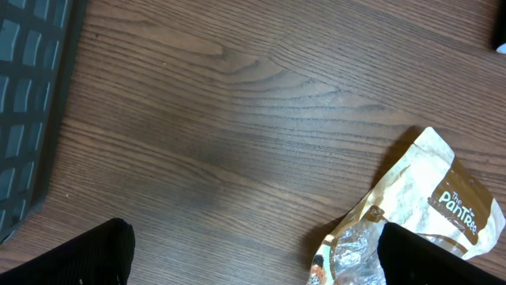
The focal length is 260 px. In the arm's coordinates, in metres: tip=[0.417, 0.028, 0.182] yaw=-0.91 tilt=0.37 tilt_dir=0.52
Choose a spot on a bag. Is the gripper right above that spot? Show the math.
Bag: at (418, 201)
Spot straight below the gripper: (243, 157)
Error right in the picture ≈ 0.177 m
Error up in the picture ≈ -0.039 m
Picture right, in the arm's axes = (cos(yaw), sin(yaw)) = (cos(-0.91), sin(-0.91)) = (0.614, -0.790)
Picture up, in the arm's axes = (-sin(yaw), cos(yaw)) = (0.790, 0.614)
Move = error right × picture right + error up × picture up = 0.177 × (0.614, -0.790) + (-0.039) × (0.790, 0.614) = (0.078, -0.164) m
New position = tip + move = (0.417, 0.028) + (0.078, -0.164) = (0.495, -0.136) m
Distance to move = √(0.078² + (-0.164)²) = 0.182 m
Lined up (within 0.02 m)? 0.182 ≥ 0.02, so no
